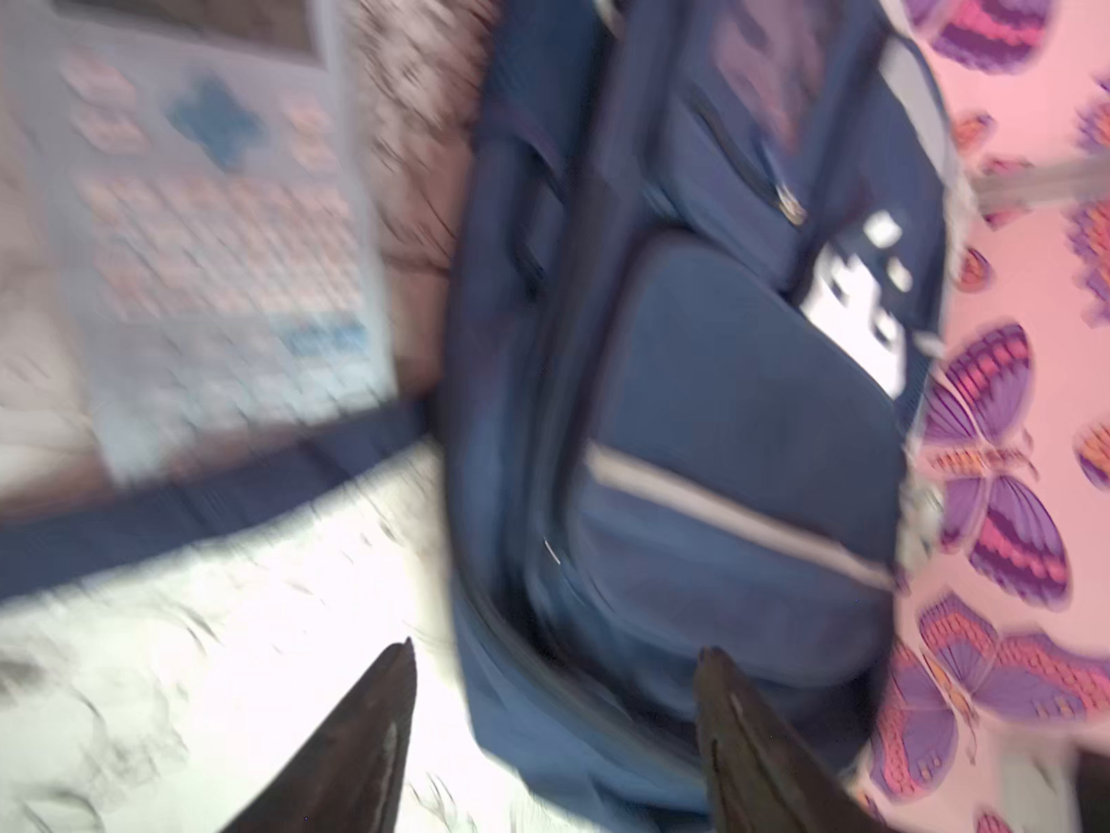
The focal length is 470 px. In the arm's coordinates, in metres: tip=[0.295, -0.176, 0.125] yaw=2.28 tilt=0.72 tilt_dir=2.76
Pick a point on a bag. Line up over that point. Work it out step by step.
Bag: pixel (716, 206)
Going straight down, the gripper lands at: (369, 507)
Error right in the picture ≈ 0.122 m
Error up in the picture ≈ 0.110 m
Picture right, in the arm's axes = (cos(yaw), sin(yaw)) = (cos(2.28), sin(2.28)) = (-0.651, 0.759)
Picture up, in the arm's axes = (-sin(yaw), cos(yaw)) = (-0.759, -0.651)
Move = error right · picture right + error up · picture up = 0.122 · (-0.651, 0.759) + 0.110 · (-0.759, -0.651) = (-0.163, 0.021) m
New position = tip + move = (0.295, -0.176) + (-0.163, 0.021) = (0.132, -0.155) m
Distance to move = √((-0.163)² + 0.021²) = 0.164 m
Lined up before moving (within 0.02 m)? 0.164 ≥ 0.02, so no
